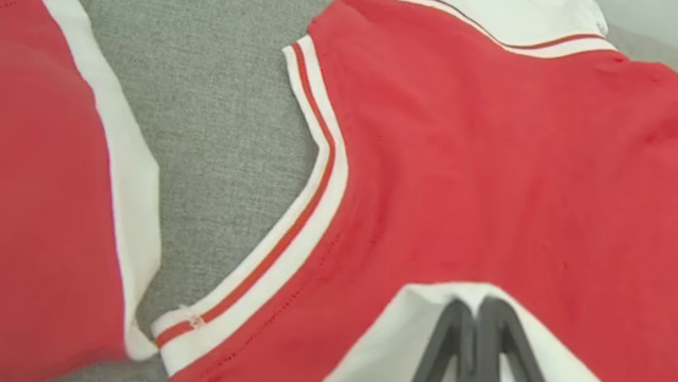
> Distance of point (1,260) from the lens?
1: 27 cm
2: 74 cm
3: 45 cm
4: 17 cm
4
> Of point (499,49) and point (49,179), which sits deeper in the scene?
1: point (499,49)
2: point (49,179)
1
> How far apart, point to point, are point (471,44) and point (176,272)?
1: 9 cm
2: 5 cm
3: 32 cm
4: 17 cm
4
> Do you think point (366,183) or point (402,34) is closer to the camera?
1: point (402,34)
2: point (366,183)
2
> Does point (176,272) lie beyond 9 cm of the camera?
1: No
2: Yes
2
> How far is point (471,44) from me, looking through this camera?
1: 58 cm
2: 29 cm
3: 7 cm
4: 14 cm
2
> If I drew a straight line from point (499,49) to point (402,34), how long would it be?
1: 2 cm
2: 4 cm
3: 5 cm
3
